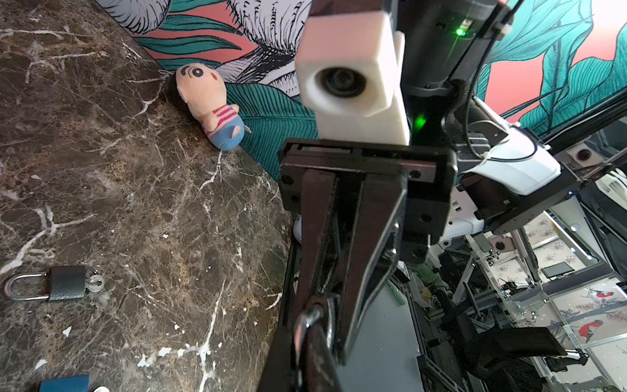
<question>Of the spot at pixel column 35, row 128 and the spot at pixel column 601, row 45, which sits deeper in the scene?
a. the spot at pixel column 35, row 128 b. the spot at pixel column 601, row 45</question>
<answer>b.</answer>
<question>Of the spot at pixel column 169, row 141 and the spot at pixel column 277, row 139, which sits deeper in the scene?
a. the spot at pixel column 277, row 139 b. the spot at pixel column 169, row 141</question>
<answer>a.</answer>
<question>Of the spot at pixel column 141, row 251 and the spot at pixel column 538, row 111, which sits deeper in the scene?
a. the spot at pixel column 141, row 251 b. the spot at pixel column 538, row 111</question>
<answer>b.</answer>
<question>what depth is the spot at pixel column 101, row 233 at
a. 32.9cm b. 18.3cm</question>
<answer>a.</answer>
